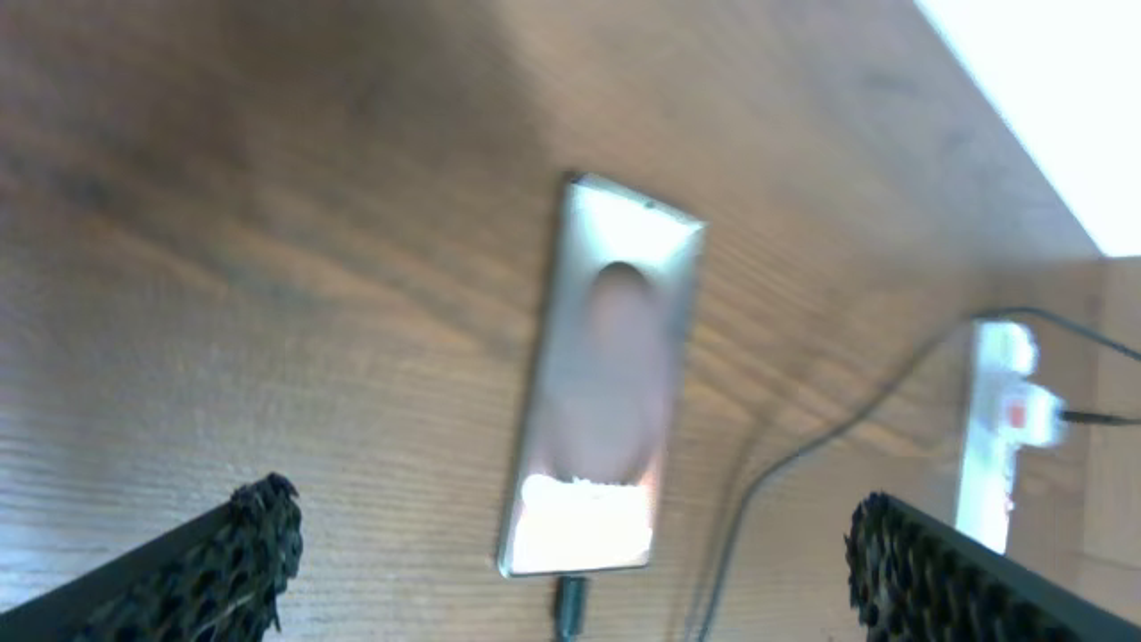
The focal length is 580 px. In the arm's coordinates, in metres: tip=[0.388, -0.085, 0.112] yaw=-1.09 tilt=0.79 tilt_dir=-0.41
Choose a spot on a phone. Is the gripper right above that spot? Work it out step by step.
Phone: at (580, 516)
Where the gripper would land: (341, 423)
Gap right in the image ≈ 0.094 m
Gap up in the image ≈ -0.046 m
Image right, in the arm's axes = (cos(yaw), sin(yaw)) = (cos(-1.09), sin(-1.09)) = (0.462, -0.887)
Image up, in the arm's axes = (-sin(yaw), cos(yaw)) = (0.887, 0.462)
Move = gap right × image right + gap up × image up = 0.094 × (0.462, -0.887) + (-0.046) × (0.887, 0.462) = (0.003, -0.105) m
Target = tip + move = (0.388, -0.085) + (0.003, -0.105) = (0.391, -0.190) m
Length of the move = √(0.003² + (-0.105)²) = 0.105 m
Lined up (within 0.02 m)? 0.105 ≥ 0.02, so no
